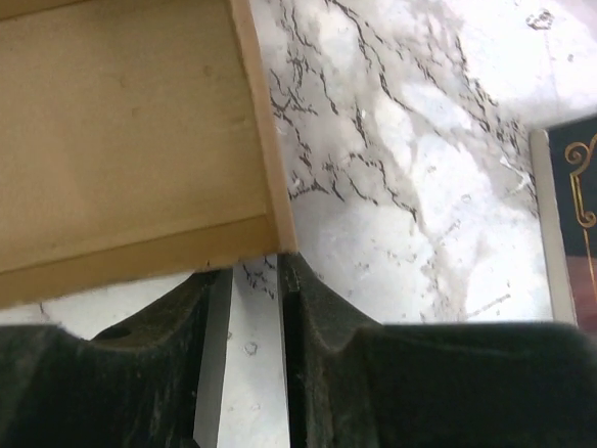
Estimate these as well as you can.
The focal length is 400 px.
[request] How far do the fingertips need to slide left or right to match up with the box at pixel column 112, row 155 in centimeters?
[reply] Left: 5.1 centimeters.
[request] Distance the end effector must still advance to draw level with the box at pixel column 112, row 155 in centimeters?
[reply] Roughly 2.7 centimeters.
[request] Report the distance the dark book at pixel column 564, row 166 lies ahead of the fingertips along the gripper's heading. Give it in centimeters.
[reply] Roughly 2.0 centimeters.
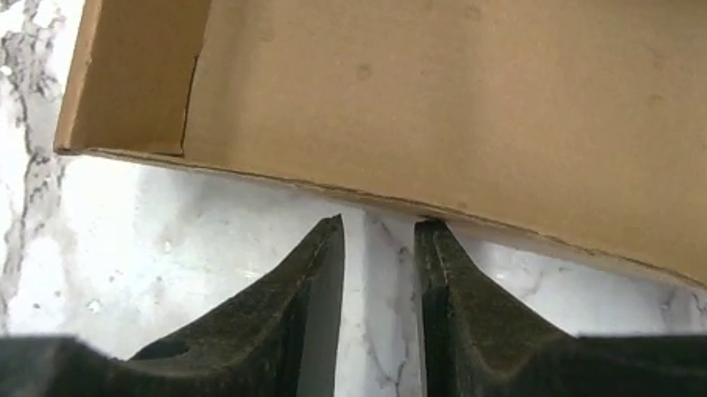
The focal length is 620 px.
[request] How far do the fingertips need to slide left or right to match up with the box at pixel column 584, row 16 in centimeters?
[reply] Right: 5.9 centimeters.
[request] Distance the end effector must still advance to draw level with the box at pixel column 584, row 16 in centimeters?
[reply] Roughly 6.0 centimeters.
